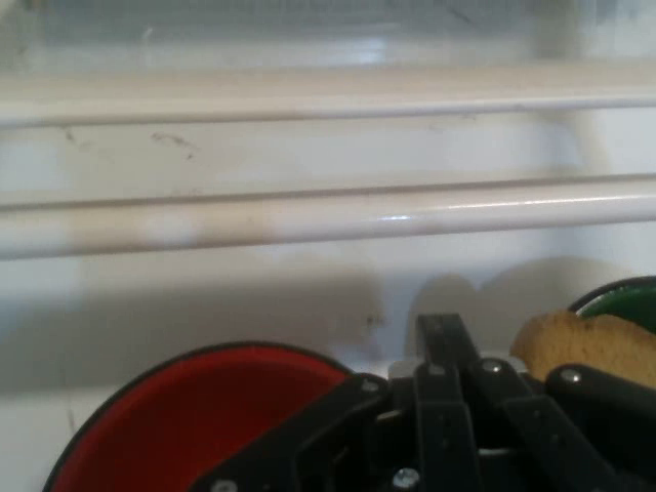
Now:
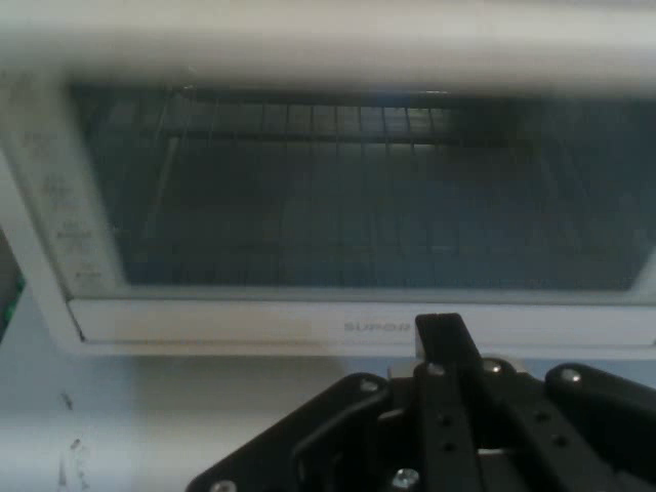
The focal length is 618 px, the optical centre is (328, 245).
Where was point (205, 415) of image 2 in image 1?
[149, 24]
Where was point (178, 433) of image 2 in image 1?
[123, 39]
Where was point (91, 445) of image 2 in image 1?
[32, 49]
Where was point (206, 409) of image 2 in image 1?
[149, 19]
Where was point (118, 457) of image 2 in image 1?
[62, 60]
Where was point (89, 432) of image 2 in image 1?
[28, 38]
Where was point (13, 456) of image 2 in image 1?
out of view
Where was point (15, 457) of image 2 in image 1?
out of view
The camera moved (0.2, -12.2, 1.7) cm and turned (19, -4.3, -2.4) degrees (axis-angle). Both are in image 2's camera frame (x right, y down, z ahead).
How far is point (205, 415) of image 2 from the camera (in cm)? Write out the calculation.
Same point in image 1: (149, 24)
Lens distortion: small
Without the rotation = (149, 24) rotated by (-19, 4.3, 2.4) degrees = (212, 234)
Parallax in y = 234 − 415 = -181 px
Pixels from centre = 234 − 245 = -11 px
Depth = (focal length × move down − pixels from centre × move ahead) ÷ parallax = (618 × (-12.2) − (-11) × 1.7) ÷ (-181) = (-7539.6 − (-18.7)) ÷ (-181) = -7520.9 ÷ (-181) = 41.6 cm
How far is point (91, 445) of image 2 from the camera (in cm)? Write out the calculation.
Same point in image 1: (32, 49)
Lens distortion: small
Without the rotation = (32, 49) rotated by (-19, 4.3, 2.4) degrees = (104, 253)
Parallax in y = 253 − 445 = -192 px
Pixels from centre = 253 − 245 = 8 px
Depth = (focal length × move down − pixels from centre × move ahead) ÷ parallax = (618 × (-12.2) − 8 × 1.7) ÷ (-192) = (-7539.6 − 13.6) ÷ (-192) = -7553.2 ÷ (-192) = 39.3 cm
